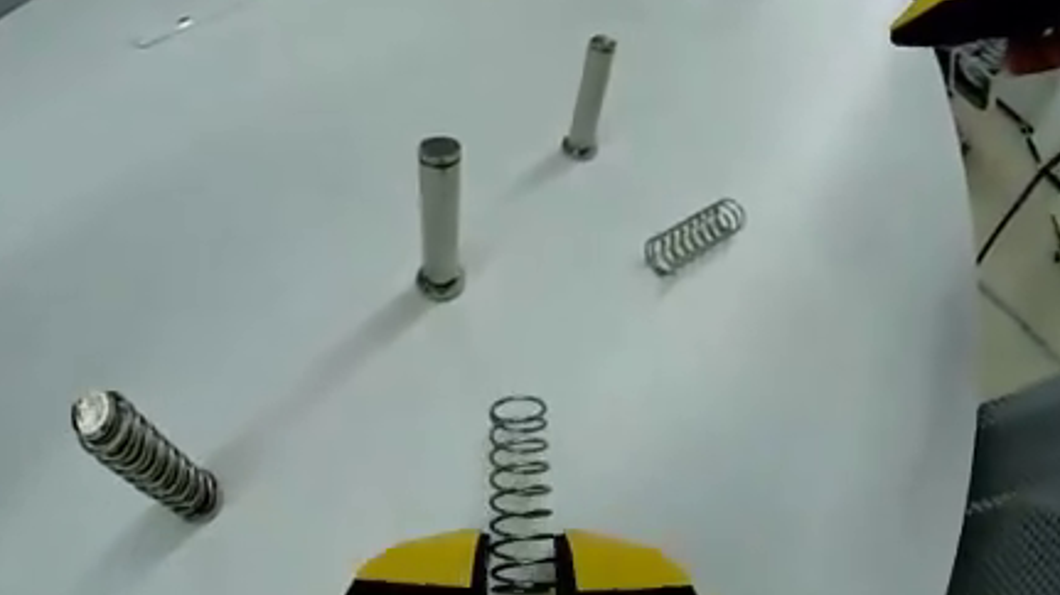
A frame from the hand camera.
Operator: 3 cm: is the held spring at <520, 483> wider than that?
Robot: no
Operator: Need depth of the white desk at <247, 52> from the camera.
Robot: about 28.2 cm
Operator: Which has more distance from the camera: the loose spring at <694, 232> or the sleeved pin?
Robot: the loose spring
